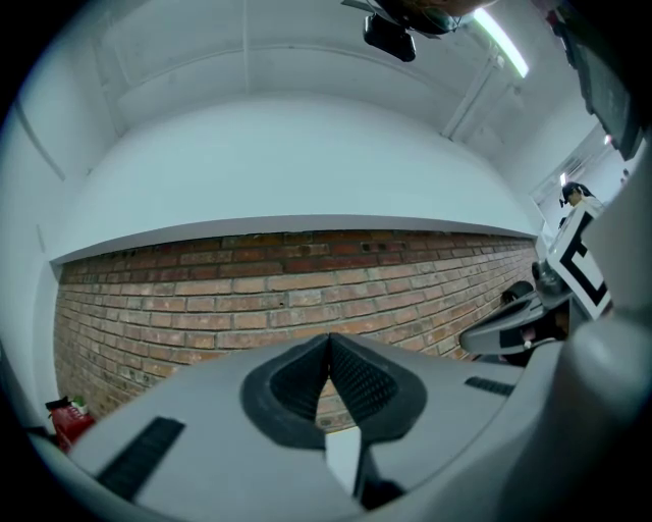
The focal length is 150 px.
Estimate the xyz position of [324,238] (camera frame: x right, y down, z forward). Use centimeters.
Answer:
(-1.1, -8.6, 58.6)

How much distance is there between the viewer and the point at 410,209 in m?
0.538

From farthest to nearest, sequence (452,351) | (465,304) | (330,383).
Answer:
1. (465,304)
2. (452,351)
3. (330,383)

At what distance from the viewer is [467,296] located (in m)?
0.603

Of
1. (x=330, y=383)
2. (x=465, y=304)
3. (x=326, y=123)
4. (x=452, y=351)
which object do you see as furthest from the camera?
(x=326, y=123)

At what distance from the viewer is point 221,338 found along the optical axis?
1.289ft

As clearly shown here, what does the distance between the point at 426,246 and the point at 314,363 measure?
76.7cm

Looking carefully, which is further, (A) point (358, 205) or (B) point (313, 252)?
(B) point (313, 252)

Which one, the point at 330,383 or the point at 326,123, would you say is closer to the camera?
the point at 330,383

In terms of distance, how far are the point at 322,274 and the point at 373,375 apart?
1.535ft

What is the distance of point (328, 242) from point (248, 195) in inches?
12.80

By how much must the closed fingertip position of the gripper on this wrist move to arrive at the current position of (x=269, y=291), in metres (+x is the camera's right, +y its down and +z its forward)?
(-0.197, 0.047, 0.368)

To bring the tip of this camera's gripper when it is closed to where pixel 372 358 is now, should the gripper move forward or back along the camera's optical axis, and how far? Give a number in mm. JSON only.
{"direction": "back", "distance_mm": 39}

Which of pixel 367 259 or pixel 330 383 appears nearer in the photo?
pixel 330 383

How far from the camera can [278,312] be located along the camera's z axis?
45.8 cm

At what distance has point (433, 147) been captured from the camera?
939 millimetres

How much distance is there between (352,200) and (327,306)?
0.364 metres

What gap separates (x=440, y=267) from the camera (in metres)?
0.635

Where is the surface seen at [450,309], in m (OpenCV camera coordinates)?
(0.549, 0.219, 0.560)

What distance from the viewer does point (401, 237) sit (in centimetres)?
65.7

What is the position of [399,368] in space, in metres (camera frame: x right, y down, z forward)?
(0.034, 0.051, 0.059)

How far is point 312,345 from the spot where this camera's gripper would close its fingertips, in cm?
2.6

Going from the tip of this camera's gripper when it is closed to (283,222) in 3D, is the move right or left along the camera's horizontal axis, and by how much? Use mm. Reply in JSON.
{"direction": "left", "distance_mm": 146}

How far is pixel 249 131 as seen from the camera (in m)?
0.592

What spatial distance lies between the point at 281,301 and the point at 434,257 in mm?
698

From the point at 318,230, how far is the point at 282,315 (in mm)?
336

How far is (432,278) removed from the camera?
1.974 feet
